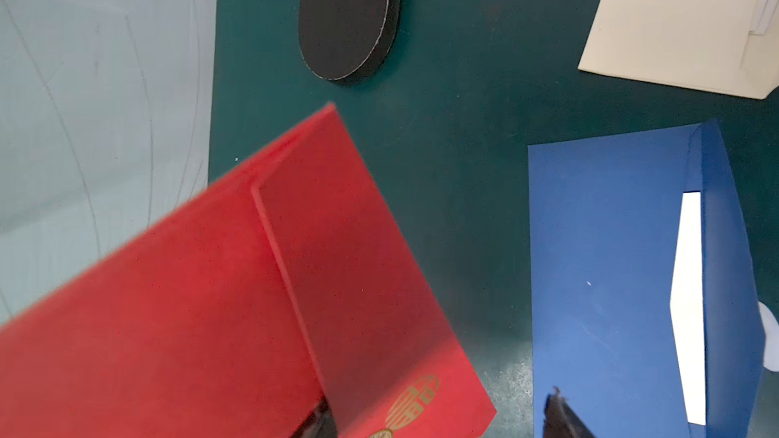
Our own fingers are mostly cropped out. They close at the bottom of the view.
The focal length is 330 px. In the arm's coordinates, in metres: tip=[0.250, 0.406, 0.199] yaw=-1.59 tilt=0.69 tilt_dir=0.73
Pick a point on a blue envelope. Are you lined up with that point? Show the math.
Blue envelope: at (617, 189)
Spot straight below the gripper: (549, 309)
Error right in the image ≈ 0.045 m
Error up in the image ≈ 0.083 m
Image right, in the arm's axes = (cos(yaw), sin(yaw)) = (cos(-1.59), sin(-1.59)) = (-0.019, -1.000)
Image up, in the arm's axes = (-sin(yaw), cos(yaw)) = (1.000, -0.019)
Move = error right × image right + error up × image up = 0.045 × (-0.019, -1.000) + 0.083 × (1.000, -0.019) = (0.082, -0.047) m
Target = tip + move = (0.250, 0.406) + (0.082, -0.047) = (0.332, 0.359) m
Distance to move = √(0.082² + (-0.047)²) = 0.095 m
Lined up (within 0.02 m)? 0.095 ≥ 0.02, so no
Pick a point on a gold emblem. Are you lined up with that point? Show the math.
Gold emblem: at (402, 414)
Spot straight below the gripper: (549, 309)
Error right in the image ≈ -0.026 m
Error up in the image ≈ -0.013 m
Image right, in the arm's axes = (cos(yaw), sin(yaw)) = (cos(-1.59), sin(-1.59)) = (-0.019, -1.000)
Image up, in the arm's axes = (-sin(yaw), cos(yaw)) = (1.000, -0.019)
Move = error right × image right + error up × image up = -0.026 × (-0.019, -1.000) + (-0.013) × (1.000, -0.019) = (-0.013, 0.026) m
Target = tip + move = (0.250, 0.406) + (-0.013, 0.026) = (0.237, 0.432) m
Distance to move = √((-0.013)² + 0.026²) = 0.029 m
Lined up (within 0.02 m)? 0.029 ≥ 0.02, so no
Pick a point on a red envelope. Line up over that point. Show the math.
Red envelope: at (129, 401)
Spot straight below the gripper: (549, 309)
Error right in the image ≈ -0.036 m
Error up in the image ≈ 0.019 m (measured in the arm's xy plane; from this camera angle, the point appears below the landing spot)
Image right, in the arm's axes = (cos(yaw), sin(yaw)) = (cos(-1.59), sin(-1.59)) = (-0.019, -1.000)
Image up, in the arm's axes = (-sin(yaw), cos(yaw)) = (1.000, -0.019)
Move = error right × image right + error up × image up = -0.036 × (-0.019, -1.000) + 0.019 × (1.000, -0.019) = (0.020, 0.036) m
Target = tip + move = (0.250, 0.406) + (0.020, 0.036) = (0.270, 0.442) m
Distance to move = √(0.020² + 0.036²) = 0.041 m
Already lined up (within 0.02 m)? 0.041 ≥ 0.02, so no
